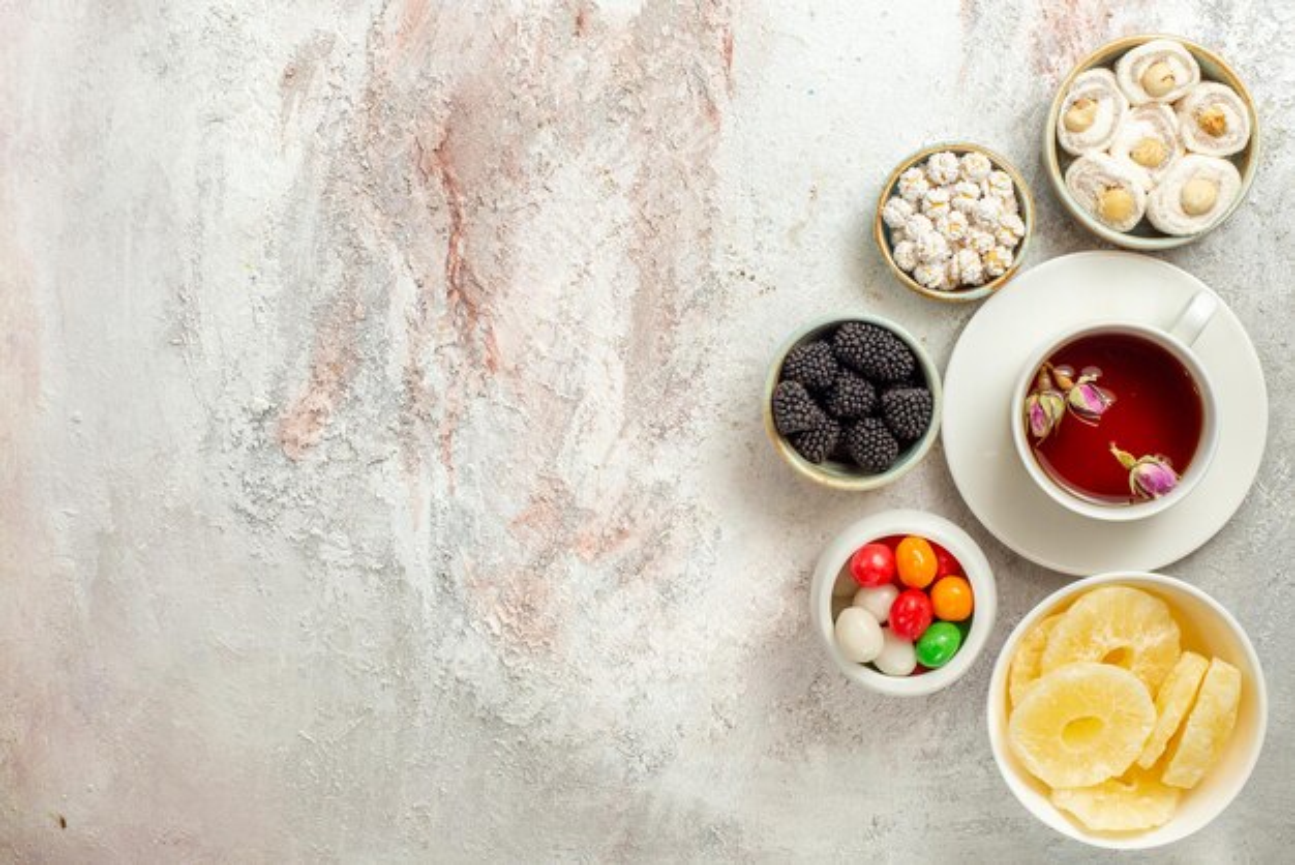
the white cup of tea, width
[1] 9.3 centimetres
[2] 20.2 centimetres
1
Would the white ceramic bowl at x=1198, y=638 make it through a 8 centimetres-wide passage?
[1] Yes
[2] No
2
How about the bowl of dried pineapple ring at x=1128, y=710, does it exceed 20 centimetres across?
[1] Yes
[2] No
2
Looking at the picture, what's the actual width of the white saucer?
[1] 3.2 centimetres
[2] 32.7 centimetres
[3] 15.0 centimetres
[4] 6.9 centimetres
3
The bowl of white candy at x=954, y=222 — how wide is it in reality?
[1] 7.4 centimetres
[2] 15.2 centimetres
1
